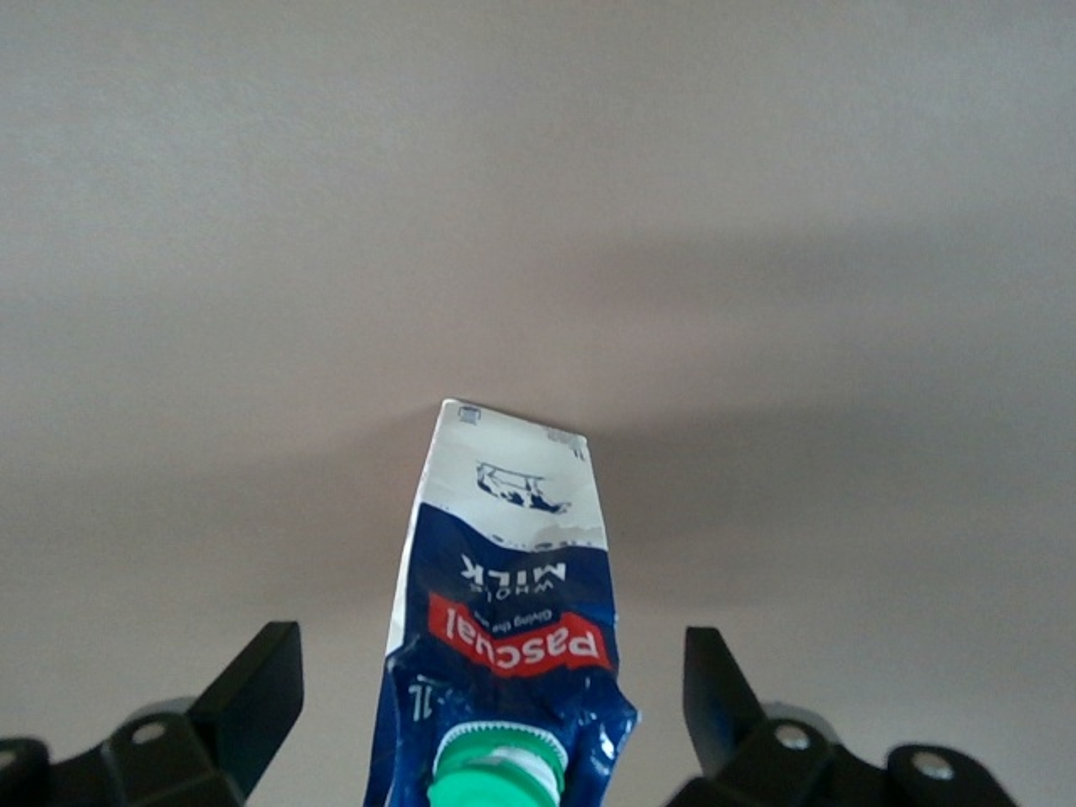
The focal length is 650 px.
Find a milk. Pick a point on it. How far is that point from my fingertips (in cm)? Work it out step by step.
Where the fingertips would meet: pixel (499, 643), depth ≈ 16.4 cm
Milk: pixel (506, 574), depth ≈ 20.2 cm
Ahead = object depth - fingertip depth = 20.2 - 16.4 = 3.8 cm
Right of the fingertips ≈ 0.0 cm
Down from the fingertips ≈ -0.8 cm
Total distance = sqrt(ahead^2 + right^2 + down^2) = sqrt(3.8^2 + 0.0^2 + (-0.8)^2) = 3.9 cm
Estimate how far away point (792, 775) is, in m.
0.095
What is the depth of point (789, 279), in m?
0.308
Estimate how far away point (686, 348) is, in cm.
31.8
